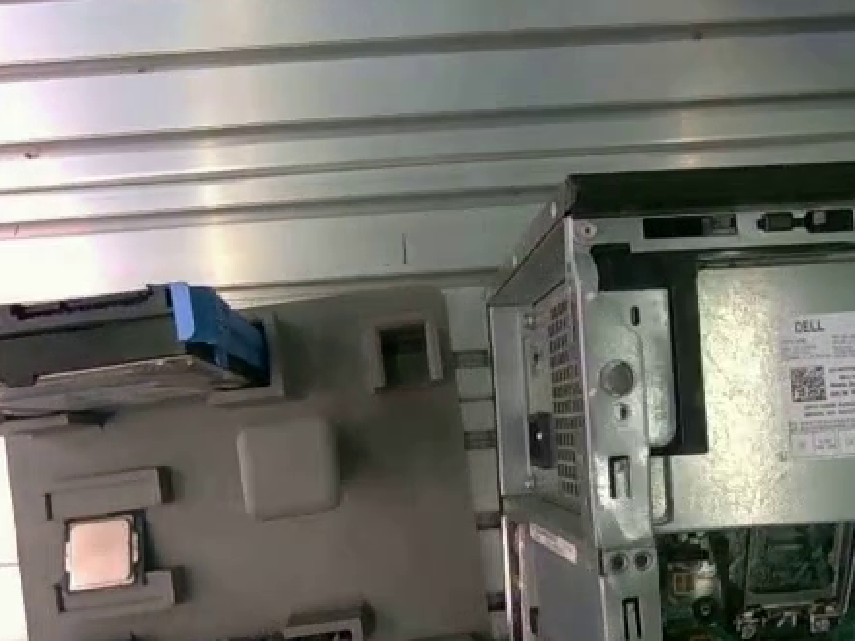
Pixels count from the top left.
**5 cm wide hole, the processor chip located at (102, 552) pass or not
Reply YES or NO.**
YES

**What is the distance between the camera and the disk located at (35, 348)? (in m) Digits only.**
0.222

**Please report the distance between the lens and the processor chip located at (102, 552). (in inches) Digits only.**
14.0

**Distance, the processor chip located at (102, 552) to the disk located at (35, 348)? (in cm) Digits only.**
16.2

